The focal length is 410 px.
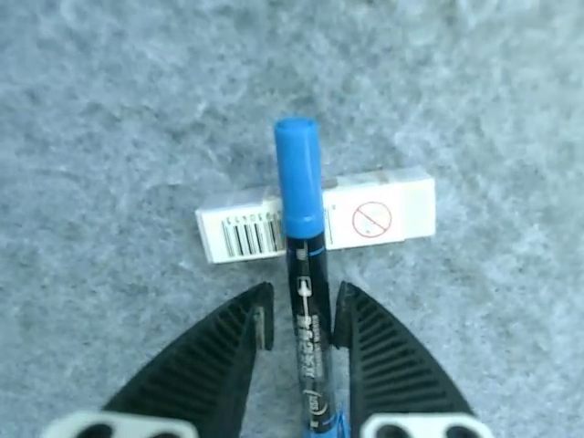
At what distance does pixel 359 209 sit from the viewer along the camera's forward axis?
0.102 m

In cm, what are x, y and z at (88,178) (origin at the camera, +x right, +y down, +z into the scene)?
(-6.0, -1.2, 11.6)

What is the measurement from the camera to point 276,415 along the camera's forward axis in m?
0.147

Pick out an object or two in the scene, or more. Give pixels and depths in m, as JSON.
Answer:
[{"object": "small white box", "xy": [365, 219], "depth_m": 0.103}, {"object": "marker", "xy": [300, 265], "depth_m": 0.101}, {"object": "grey carpet", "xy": [109, 109], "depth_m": 0.110}]

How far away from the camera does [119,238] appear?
0.122m

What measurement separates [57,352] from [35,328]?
11 millimetres

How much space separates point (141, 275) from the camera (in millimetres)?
127

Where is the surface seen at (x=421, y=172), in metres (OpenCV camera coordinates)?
(0.031, -0.012, 0.108)

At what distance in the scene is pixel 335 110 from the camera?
0.358ft

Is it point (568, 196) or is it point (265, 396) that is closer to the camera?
point (568, 196)

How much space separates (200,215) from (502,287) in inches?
3.65

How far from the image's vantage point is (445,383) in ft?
0.286

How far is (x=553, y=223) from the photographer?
0.119 metres

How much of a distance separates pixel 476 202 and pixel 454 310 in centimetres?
3.6

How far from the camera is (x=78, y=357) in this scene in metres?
0.138

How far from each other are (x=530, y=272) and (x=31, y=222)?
0.149 m

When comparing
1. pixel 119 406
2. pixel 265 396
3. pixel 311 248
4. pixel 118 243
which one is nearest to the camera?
pixel 119 406

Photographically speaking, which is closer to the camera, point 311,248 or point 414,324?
point 311,248
